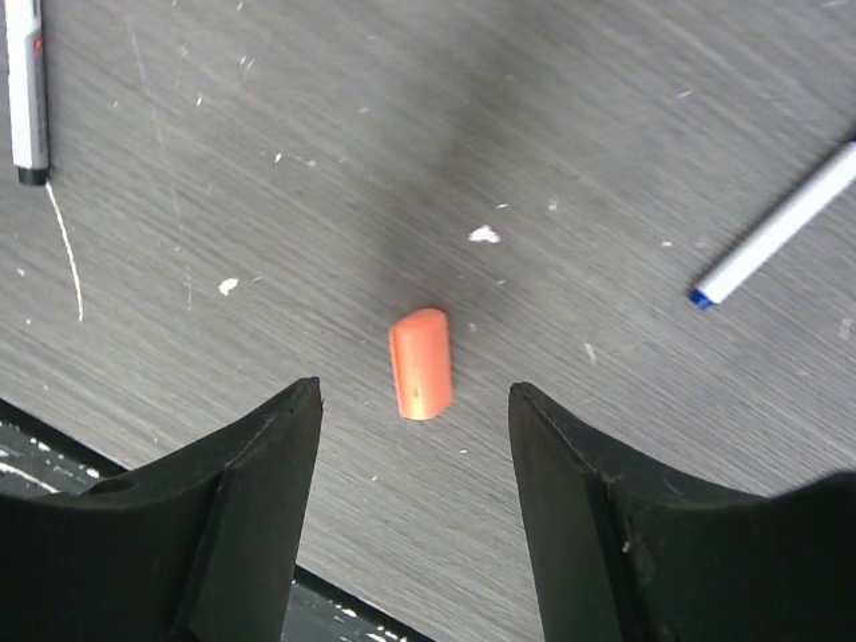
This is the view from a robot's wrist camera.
If the blue cap at [697, 297] is towed to the right on screen, is it being pulled toward the orange cap at [420, 335]?
No.
To stack the orange cap at [420, 335] on top of the blue cap at [697, 297], which way across the picture must the orange cap at [420, 335] be moved, left or right?
Right.
